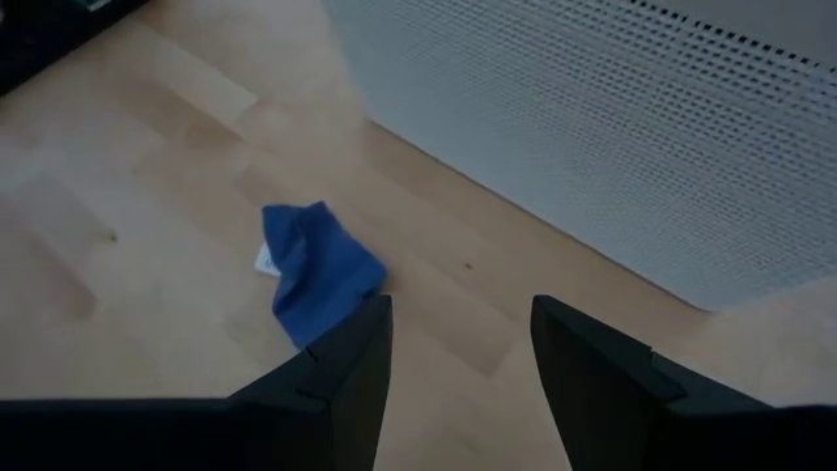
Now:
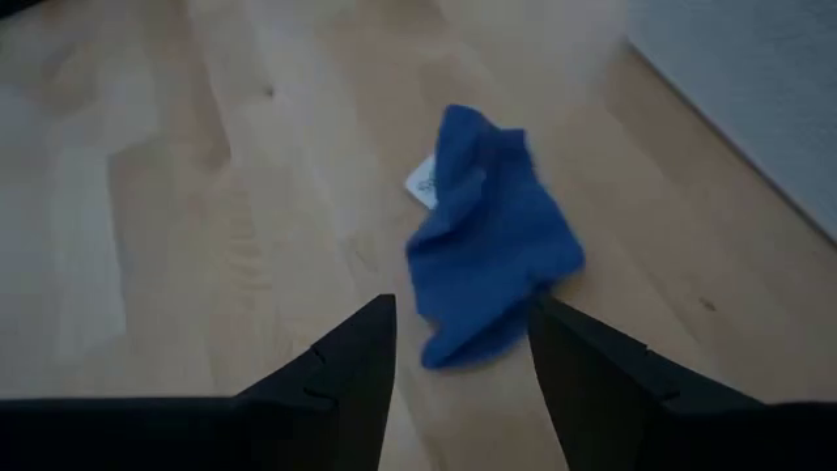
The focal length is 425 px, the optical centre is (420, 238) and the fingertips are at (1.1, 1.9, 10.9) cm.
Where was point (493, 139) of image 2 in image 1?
[303, 214]
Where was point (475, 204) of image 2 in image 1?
[305, 261]
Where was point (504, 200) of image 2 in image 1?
[325, 251]
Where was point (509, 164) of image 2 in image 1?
[319, 226]
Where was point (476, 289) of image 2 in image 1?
[328, 315]
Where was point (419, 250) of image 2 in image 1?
[283, 306]
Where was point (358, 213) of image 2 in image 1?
[228, 300]
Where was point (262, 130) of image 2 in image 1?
[117, 268]
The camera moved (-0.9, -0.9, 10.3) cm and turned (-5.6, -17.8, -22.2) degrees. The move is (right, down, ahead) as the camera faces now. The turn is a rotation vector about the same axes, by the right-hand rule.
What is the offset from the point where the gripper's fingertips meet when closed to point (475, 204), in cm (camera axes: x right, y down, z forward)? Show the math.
In image 1: (305, 261)
Lens distortion: small
Without the rotation = (305, 261) rotated by (5.6, 17.8, 22.2) degrees = (444, 201)
Parallax in x = 444 - 475 = -31 px
Pixels from centre = 444 - 420 = 24 px
Depth = (focal length * move right - pixels from centre * move ahead) / parallax = (425 * (-0.9) - 24 * 10.3) / (-31) = (-382.5 - 247.2) / (-31) = -629.7 / (-31) = 20.3 cm
Right of the camera = (x - centre x) * depth / focal length = (475 - 420) * 20.3 / 425 = 2.6 cm
Down from the camera = (y - centre y) * depth / focal length = (204 - 238) * 20.3 / 425 = -1.6 cm
Offset = (right, down, depth) - fingertips = (2.6, -1.6, 20.3) - (1.1, 1.9, 10.9) = (1.5, -3.5, 9.4) cm
If I closed now, would that point be between the fingertips? no
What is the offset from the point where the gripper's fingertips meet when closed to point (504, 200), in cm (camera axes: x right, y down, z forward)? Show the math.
In image 1: (325, 251)
Lens distortion: small
Without the rotation = (325, 251) rotated by (5.6, 17.8, 22.2) degrees = (465, 199)
Parallax in x = 465 - 504 = -39 px
Pixels from centre = 465 - 420 = 45 px
Depth = (focal length * move right - pixels from centre * move ahead) / parallax = (425 * (-0.9) - 45 * 10.3) / (-39) = (-382.5 - 463.5) / (-39) = -846 / (-39) = 21.7 cm
Right of the camera = (x - centre x) * depth / focal length = (504 - 420) * 21.7 / 425 = 4.3 cm
Down from the camera = (y - centre y) * depth / focal length = (200 - 238) * 21.7 / 425 = -1.9 cm
Offset = (right, down, depth) - fingertips = (4.3, -1.9, 21.7) - (1.1, 1.9, 10.9) = (3.2, -3.8, 10.8) cm
If I closed now, would that point be between the fingertips? no
